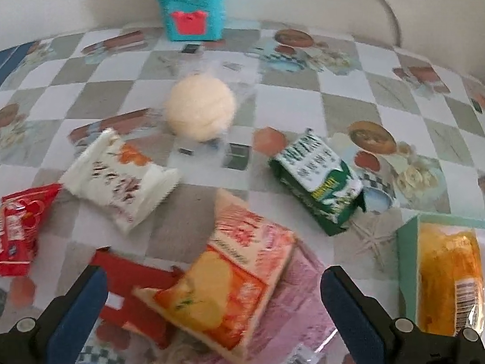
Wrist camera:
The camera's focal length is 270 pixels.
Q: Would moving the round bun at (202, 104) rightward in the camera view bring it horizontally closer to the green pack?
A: yes
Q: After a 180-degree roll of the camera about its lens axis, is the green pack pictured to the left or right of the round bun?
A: left
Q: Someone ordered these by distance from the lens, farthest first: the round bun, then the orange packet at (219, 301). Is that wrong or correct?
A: correct
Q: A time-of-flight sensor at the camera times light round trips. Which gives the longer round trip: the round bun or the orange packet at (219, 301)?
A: the round bun
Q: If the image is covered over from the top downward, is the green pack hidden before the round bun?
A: no
